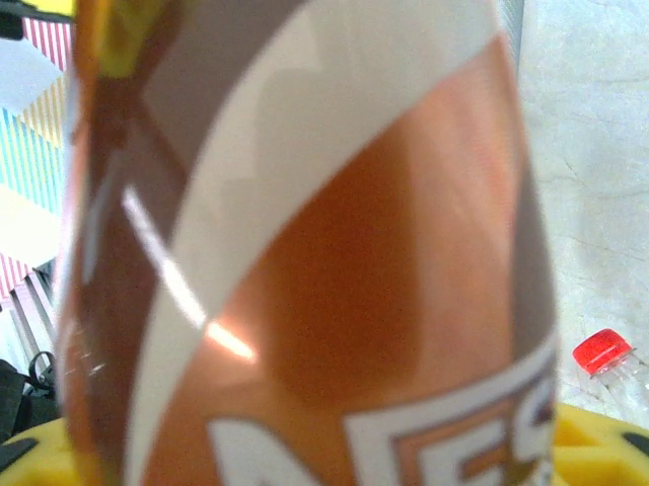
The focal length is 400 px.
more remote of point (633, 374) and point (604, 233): point (604, 233)
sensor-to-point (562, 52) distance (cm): 42.5
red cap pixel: (603, 351)
